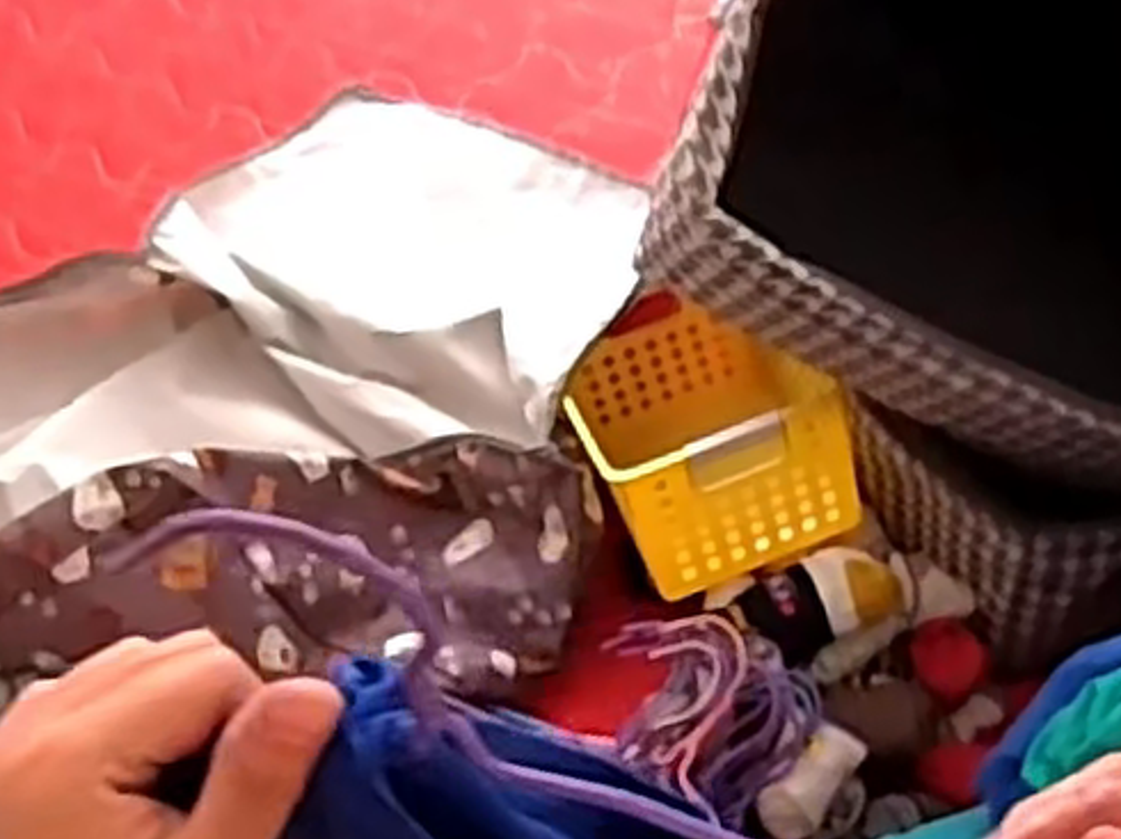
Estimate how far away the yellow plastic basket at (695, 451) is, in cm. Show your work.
Endpoints: (652, 299), (789, 566)
Real span ≈ 22.7 cm
Apparent span = √((789 − 652)² + (566 − 299)²) = 300 px
Focal length ≈ 1550 px
Distance from the camera = focal length × real span ÷ apparent span = 1550 × 22.7 ÷ 300 = 117.3 cm
